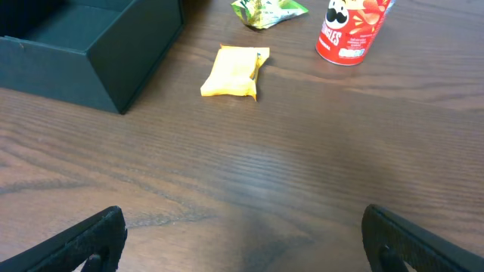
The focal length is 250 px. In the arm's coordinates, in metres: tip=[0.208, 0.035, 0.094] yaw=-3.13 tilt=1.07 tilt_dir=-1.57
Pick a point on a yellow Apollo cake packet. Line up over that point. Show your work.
Yellow Apollo cake packet: pixel (239, 60)
Going straight down, the gripper lands at: (235, 268)
Gap right in the picture ≈ -0.001 m
Gap up in the picture ≈ 0.206 m
Picture right, in the arm's axes = (cos(yaw), sin(yaw)) = (cos(-3.13), sin(-3.13)) = (-1.000, -0.012)
Picture up, in the arm's axes = (-sin(yaw), cos(yaw)) = (0.012, -1.000)
Move = gap right × picture right + gap up × picture up = -0.001 × (-1.000, -0.012) + 0.206 × (0.012, -1.000) = (0.003, -0.206) m
Target = tip + move = (0.208, 0.035) + (0.003, -0.206) = (0.211, -0.171) m
Length of the move = √(0.003² + (-0.206)²) = 0.206 m
Lined up already (within 0.02 m)? 0.206 ≥ 0.02, so no
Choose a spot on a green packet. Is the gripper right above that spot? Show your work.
Green packet: pixel (261, 13)
Going straight down, the gripper lands at: (235, 268)
Gap right in the picture ≈ 0.030 m
Gap up in the picture ≈ 0.313 m
Picture right, in the arm's axes = (cos(yaw), sin(yaw)) = (cos(-3.13), sin(-3.13)) = (-1.000, -0.012)
Picture up, in the arm's axes = (-sin(yaw), cos(yaw)) = (0.012, -1.000)
Move = gap right × picture right + gap up × picture up = 0.030 × (-1.000, -0.012) + 0.313 × (0.012, -1.000) = (-0.026, -0.313) m
Target = tip + move = (0.208, 0.035) + (-0.026, -0.313) = (0.182, -0.278) m
Length of the move = √((-0.026)² + (-0.313)²) = 0.314 m
Lined up (within 0.02 m)? 0.314 ≥ 0.02, so no
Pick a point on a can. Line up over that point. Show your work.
Can: pixel (355, 17)
Going straight down, the gripper lands at: (235, 268)
Gap right in the picture ≈ 0.127 m
Gap up in the picture ≈ 0.236 m
Picture right, in the arm's axes = (cos(yaw), sin(yaw)) = (cos(-3.13), sin(-3.13)) = (-1.000, -0.012)
Picture up, in the arm's axes = (-sin(yaw), cos(yaw)) = (0.012, -1.000)
Move = gap right × picture right + gap up × picture up = 0.127 × (-1.000, -0.012) + 0.236 × (0.012, -1.000) = (-0.124, -0.238) m
Target = tip + move = (0.208, 0.035) + (-0.124, -0.238) = (0.084, -0.203) m
Length of the move = √((-0.124)² + (-0.238)²) = 0.268 m
Lined up already (within 0.02 m)? 0.268 ≥ 0.02, so no
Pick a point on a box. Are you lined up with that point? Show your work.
Box: pixel (88, 31)
Going straight down, the gripper lands at: (235, 268)
Gap right in the picture ≈ -0.210 m
Gap up in the picture ≈ 0.285 m
Picture right, in the arm's axes = (cos(yaw), sin(yaw)) = (cos(-3.13), sin(-3.13)) = (-1.000, -0.012)
Picture up, in the arm's axes = (-sin(yaw), cos(yaw)) = (0.012, -1.000)
Move = gap right × picture right + gap up × picture up = -0.210 × (-1.000, -0.012) + 0.285 × (0.012, -1.000) = (0.213, -0.282) m
Target = tip + move = (0.208, 0.035) + (0.213, -0.282) = (0.421, -0.247) m
Length of the move = √(0.213² + (-0.282)²) = 0.353 m
Lined up (within 0.02 m)? 0.353 ≥ 0.02, so no
